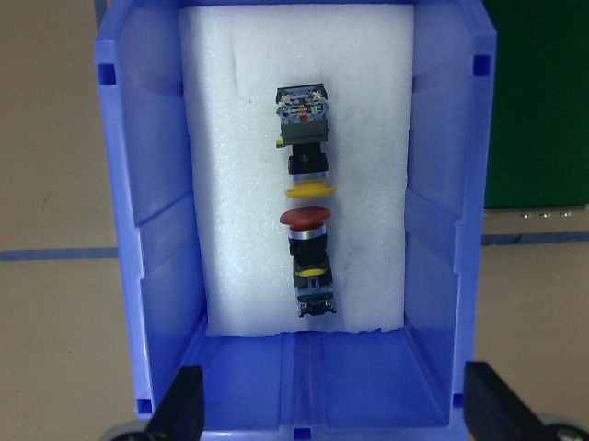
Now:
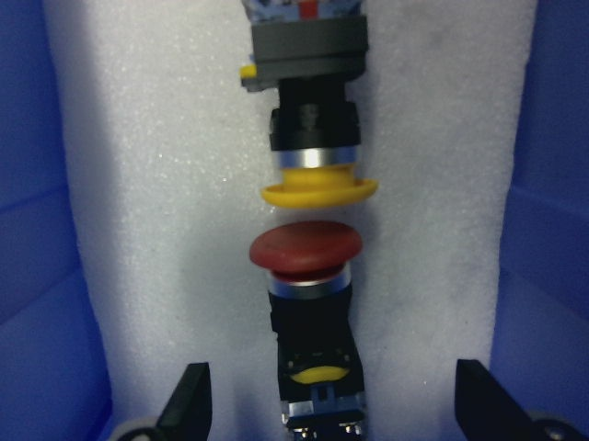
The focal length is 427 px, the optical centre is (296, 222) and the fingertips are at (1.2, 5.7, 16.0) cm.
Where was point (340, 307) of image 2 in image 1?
[321, 243]
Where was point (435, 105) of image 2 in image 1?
[367, 150]
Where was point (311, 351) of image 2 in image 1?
[308, 264]
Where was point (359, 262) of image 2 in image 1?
[332, 227]
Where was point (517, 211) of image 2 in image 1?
[409, 201]
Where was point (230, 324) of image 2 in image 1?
[270, 259]
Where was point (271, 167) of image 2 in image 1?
[289, 181]
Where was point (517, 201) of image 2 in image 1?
[409, 196]
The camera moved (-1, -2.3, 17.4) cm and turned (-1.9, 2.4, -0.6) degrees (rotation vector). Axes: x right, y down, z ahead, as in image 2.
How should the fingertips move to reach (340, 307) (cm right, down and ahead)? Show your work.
In image 1: (321, 243)
Lens distortion: small
With the camera's turn undone = (321, 243) rotated by (1.9, -2.4, 0.6) degrees = (303, 229)
Disparity in y = 229 - 307 = -78 px
Pixels from centre = 229 - 222 = 7 px
Depth = (focal length · move down - pixels from centre · move ahead) / disparity = (427 · (-2.3) - 7 · 17.4) / (-78) = (-982.1 - 121.8) / (-78) = -1103.9 / (-78) = 14.2 cm
Right of the camera = (x - centre x) · depth / focal length = (340 - 296) · 14.2 / 427 = 1.5 cm
Down from the camera = (y - centre y) · depth / focal length = (307 - 222) · 14.2 / 427 = 2.8 cm
Offset = (right, down, depth) - fingertips = (1.5, 2.8, 14.2) - (1.2, 5.7, 16.0) = (0.3, -2.9, -1.8) cm
Is that point where the fingertips would close? no
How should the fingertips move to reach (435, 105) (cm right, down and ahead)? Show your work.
In image 1: (367, 150)
Lens distortion: small
With the camera's turn undone = (367, 150) rotated by (1.9, -2.4, 0.6) degrees = (350, 136)
Disparity in x = 350 - 435 = -85 px
Pixels from centre = 350 - 296 = 54 px
Depth = (focal length · move right - pixels from centre · move ahead) / disparity = (427 · (-1) - 54 · 17.4) / (-85) = (-427 - 939.6) / (-85) = -1366.6 / (-85) = 16.1 cm
Right of the camera = (x - centre x) · depth / focal length = (435 - 296) · 16.1 / 427 = 5.2 cm
Down from the camera = (y - centre y) · depth / focal length = (105 - 222) · 16.1 / 427 = -4.4 cm
Offset = (right, down, depth) - fingertips = (5.2, -4.4, 16.1) - (1.2, 5.7, 16.0) = (4.0, -10.1, 0.1) cm
Is that point where the fingertips would close? no
